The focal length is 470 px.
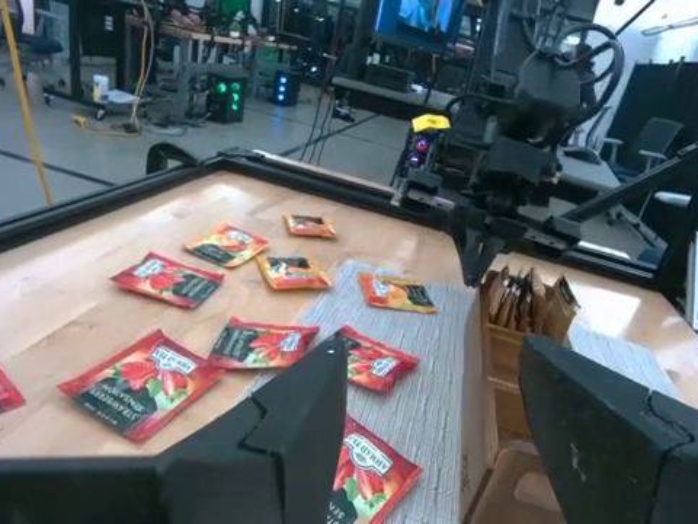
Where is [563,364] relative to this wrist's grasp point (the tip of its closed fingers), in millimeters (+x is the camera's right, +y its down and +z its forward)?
(20, -1, -25)

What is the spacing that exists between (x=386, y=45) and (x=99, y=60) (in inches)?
133.92

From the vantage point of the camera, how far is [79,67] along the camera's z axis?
137.83 inches

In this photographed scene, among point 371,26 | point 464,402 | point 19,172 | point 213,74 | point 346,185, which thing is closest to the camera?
point 464,402

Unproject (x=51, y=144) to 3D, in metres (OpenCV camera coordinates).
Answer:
(-1.658, -0.656, 2.763)

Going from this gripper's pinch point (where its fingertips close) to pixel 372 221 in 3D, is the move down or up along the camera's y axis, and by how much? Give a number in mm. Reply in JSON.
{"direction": "up", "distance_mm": 76}

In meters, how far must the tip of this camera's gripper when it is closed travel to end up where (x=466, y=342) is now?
0.315

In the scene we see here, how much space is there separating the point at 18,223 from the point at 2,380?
0.661 ft

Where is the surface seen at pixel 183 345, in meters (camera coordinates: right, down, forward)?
(-0.117, 0.060, 0.347)

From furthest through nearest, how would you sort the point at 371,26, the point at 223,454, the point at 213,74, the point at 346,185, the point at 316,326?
1. the point at 213,74
2. the point at 371,26
3. the point at 346,185
4. the point at 316,326
5. the point at 223,454

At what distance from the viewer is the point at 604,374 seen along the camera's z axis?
3.06 inches

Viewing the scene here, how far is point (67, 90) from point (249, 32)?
140.4 centimetres

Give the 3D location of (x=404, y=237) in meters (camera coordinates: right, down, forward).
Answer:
(0.076, -0.032, 0.622)

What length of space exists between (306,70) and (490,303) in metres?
4.280

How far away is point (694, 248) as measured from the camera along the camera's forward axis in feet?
1.957

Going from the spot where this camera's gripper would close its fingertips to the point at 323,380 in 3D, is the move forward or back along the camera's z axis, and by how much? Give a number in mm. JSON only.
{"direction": "back", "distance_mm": 26}

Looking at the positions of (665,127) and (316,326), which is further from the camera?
(665,127)

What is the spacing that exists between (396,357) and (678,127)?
303.4cm

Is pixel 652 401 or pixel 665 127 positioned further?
pixel 665 127

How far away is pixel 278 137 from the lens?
3.610 metres

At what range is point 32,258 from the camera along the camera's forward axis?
1.346 ft

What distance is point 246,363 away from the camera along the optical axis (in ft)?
1.105

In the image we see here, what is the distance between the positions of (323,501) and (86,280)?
377mm

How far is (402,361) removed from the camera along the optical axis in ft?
1.214

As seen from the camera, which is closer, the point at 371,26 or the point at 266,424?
the point at 266,424

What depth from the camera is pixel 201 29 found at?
349.8 centimetres

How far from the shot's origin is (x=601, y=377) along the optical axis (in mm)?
76
